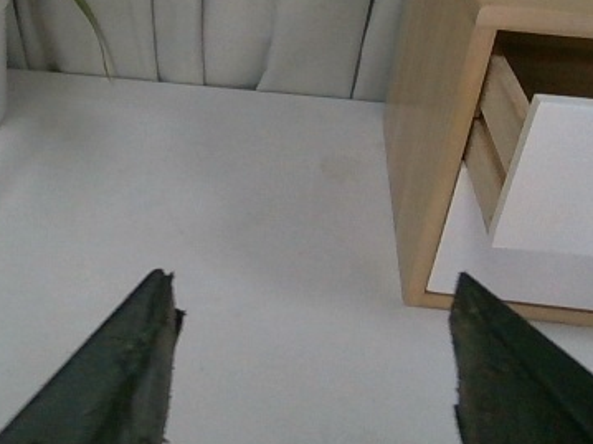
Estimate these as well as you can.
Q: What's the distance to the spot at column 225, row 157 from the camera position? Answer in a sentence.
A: From the lens, the spot at column 225, row 157 is about 59.4 centimetres away.
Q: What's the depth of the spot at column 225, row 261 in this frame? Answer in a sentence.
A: The spot at column 225, row 261 has a depth from the camera of 48.6 centimetres.
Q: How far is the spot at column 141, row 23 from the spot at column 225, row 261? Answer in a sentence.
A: distance from the spot at column 141, row 23 to the spot at column 225, row 261 is roughly 30.3 centimetres
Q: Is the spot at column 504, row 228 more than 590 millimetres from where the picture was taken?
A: no
